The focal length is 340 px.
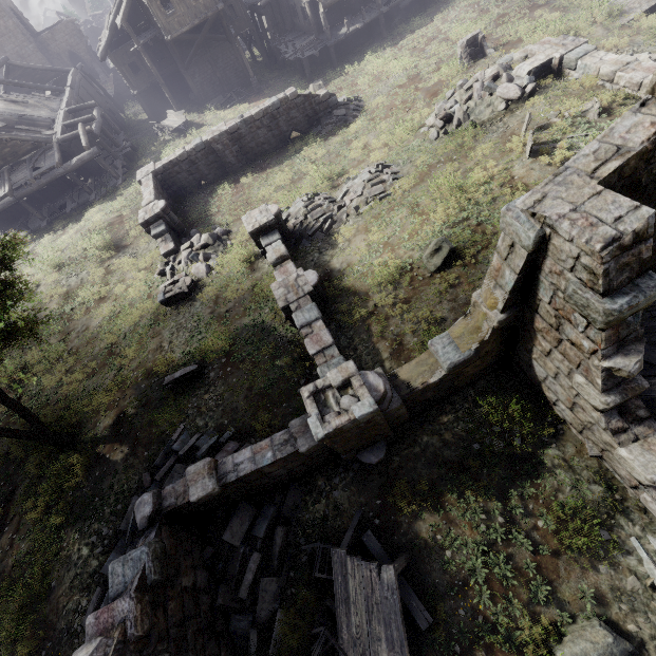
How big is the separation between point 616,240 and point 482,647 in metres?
7.03

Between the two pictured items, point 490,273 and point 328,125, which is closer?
point 490,273

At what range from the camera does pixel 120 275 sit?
725 inches

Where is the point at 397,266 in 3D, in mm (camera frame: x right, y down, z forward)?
(2480, -2196, 12082)

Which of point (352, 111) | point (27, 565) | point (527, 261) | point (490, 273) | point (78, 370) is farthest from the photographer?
point (352, 111)

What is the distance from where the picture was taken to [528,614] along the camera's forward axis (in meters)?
6.06

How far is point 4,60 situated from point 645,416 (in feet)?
159

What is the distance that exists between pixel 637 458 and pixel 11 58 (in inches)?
2734

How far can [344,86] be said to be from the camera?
24661 mm

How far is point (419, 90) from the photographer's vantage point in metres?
19.1

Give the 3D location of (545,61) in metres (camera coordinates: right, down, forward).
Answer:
(8.86, -10.87, 13.78)

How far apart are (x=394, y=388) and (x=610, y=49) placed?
18190 mm

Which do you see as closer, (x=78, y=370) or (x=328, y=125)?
(x=78, y=370)

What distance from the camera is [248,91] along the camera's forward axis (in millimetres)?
30602

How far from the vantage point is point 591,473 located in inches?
268

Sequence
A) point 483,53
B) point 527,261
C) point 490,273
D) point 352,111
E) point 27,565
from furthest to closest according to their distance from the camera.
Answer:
point 352,111 > point 483,53 > point 27,565 > point 490,273 > point 527,261

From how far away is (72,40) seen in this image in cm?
4435

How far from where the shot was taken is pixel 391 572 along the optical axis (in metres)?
6.27

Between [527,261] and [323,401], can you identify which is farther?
[323,401]

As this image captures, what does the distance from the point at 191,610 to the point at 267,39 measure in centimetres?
4071

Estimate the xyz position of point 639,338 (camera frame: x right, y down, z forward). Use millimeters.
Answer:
(4720, 157, 5168)

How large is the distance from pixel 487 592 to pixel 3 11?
68.4 meters

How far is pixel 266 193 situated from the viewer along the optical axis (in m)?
18.5
